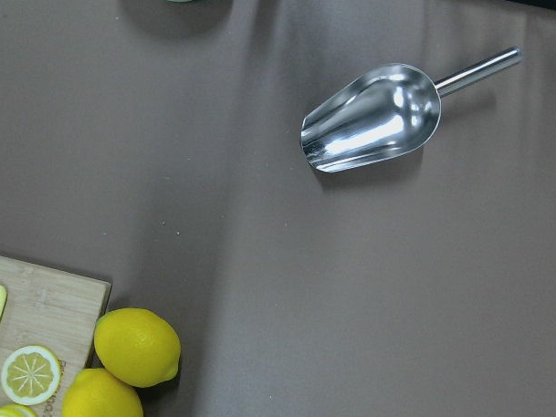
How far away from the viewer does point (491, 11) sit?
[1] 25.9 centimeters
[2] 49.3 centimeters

[2] 49.3 centimeters

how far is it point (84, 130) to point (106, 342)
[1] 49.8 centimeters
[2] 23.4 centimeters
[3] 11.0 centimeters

[2] 23.4 centimeters

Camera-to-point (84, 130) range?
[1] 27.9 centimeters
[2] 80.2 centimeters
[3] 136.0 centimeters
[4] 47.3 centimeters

[4] 47.3 centimeters

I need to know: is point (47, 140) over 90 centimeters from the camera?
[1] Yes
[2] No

[2] No

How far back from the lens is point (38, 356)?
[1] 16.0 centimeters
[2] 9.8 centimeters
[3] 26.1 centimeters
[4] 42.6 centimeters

[4] 42.6 centimeters

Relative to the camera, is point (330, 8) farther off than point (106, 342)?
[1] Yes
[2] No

[1] Yes

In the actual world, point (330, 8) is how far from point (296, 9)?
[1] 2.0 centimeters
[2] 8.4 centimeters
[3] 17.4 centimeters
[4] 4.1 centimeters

[4] 4.1 centimeters

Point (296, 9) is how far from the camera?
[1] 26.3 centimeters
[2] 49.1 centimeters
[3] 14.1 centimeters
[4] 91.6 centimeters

[2] 49.1 centimeters

